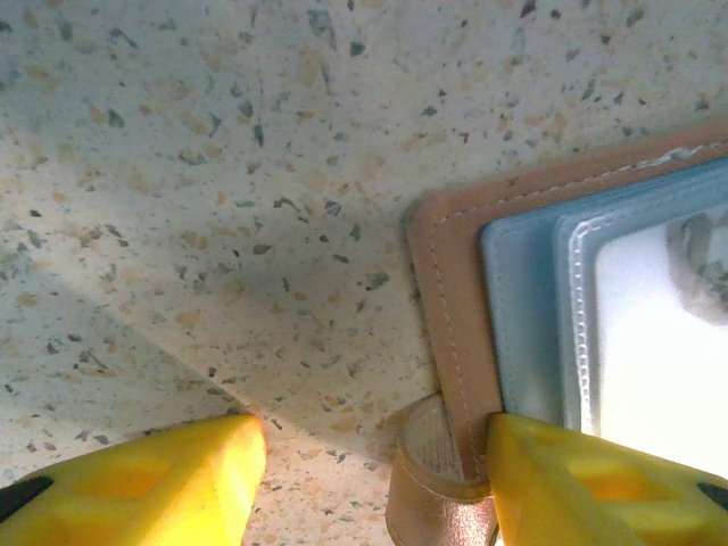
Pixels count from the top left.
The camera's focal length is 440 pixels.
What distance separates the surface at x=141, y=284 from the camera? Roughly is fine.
3 in
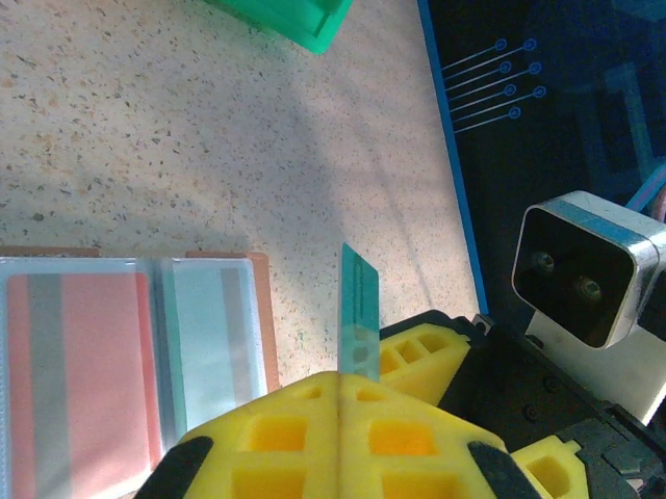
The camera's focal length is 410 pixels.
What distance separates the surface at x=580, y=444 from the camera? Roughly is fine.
5 in
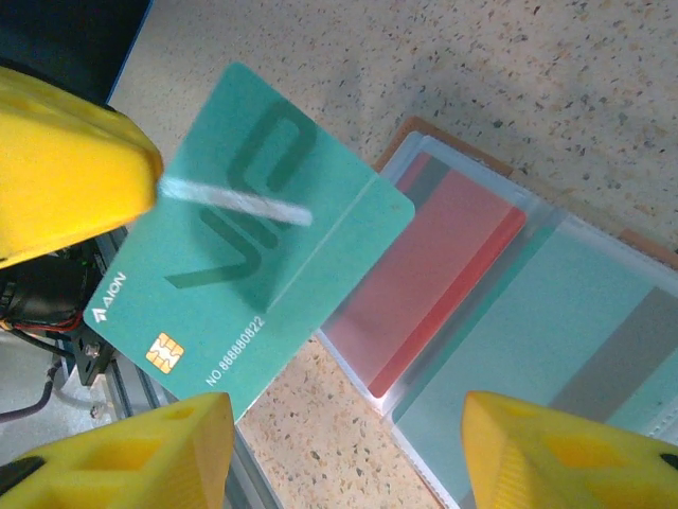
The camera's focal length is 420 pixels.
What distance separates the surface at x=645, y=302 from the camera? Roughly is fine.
4 in
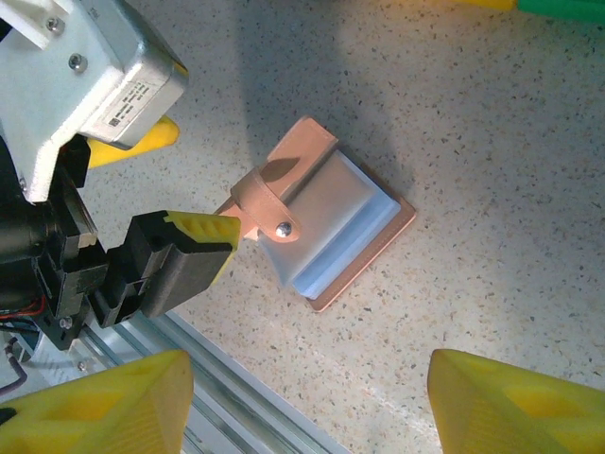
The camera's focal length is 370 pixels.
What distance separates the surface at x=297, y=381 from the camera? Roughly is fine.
11 in
